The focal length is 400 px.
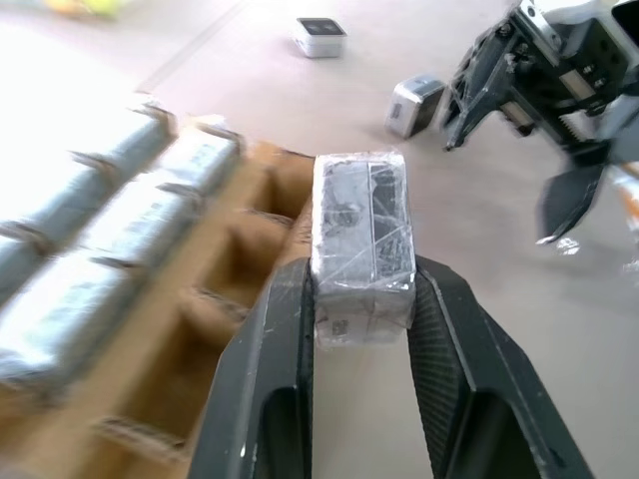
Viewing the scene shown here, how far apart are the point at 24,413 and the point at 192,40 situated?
336 mm

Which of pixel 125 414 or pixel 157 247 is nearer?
pixel 125 414

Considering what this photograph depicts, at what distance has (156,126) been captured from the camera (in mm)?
179

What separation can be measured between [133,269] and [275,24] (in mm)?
345

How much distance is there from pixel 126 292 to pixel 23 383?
3.8cm

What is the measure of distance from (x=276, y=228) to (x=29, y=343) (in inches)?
3.77

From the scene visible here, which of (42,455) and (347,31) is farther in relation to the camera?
(347,31)

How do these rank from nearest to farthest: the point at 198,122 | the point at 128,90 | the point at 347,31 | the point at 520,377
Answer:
the point at 520,377
the point at 198,122
the point at 128,90
the point at 347,31

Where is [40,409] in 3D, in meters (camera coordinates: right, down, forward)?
(-0.084, 0.051, 0.117)

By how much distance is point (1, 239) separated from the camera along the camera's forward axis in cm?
12.4

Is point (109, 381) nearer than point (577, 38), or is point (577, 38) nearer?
point (109, 381)

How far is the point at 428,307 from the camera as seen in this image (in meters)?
0.077

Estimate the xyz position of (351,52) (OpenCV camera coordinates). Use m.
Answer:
(0.033, -0.187, 0.386)

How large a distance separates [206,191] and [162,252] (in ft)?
0.120

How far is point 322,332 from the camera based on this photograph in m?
0.098

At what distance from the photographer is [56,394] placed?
0.119 m

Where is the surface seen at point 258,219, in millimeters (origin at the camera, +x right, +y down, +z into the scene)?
(-27, -10, 172)

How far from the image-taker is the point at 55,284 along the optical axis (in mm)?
128

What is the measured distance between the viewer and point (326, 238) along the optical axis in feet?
0.300

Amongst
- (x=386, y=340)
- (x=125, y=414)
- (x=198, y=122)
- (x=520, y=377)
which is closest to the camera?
(x=520, y=377)

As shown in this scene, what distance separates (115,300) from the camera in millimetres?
132

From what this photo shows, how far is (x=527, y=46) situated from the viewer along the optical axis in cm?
21.4

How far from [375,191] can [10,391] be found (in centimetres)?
12.0
